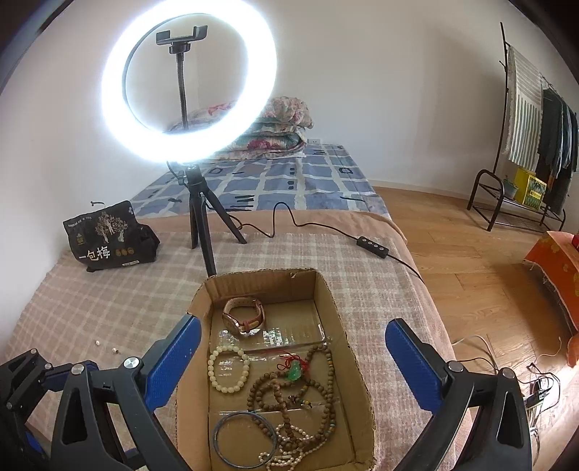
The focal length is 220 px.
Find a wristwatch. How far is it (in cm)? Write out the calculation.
Pixel: (238, 328)
Opposite edges: (222, 316), (265, 316)
Size in pixels = 265 - 222 = 43 px
True size ~ 5.7 cm
Depth = focal length * true size / size in pixels = 220 * 5.7 / 43 = 29.2 cm
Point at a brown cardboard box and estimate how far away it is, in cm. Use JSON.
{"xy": [302, 317], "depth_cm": 30.4}
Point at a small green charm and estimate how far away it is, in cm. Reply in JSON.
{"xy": [294, 373], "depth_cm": 23.1}
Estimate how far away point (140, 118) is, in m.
0.725
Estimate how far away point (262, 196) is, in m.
0.679
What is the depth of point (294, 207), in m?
0.611
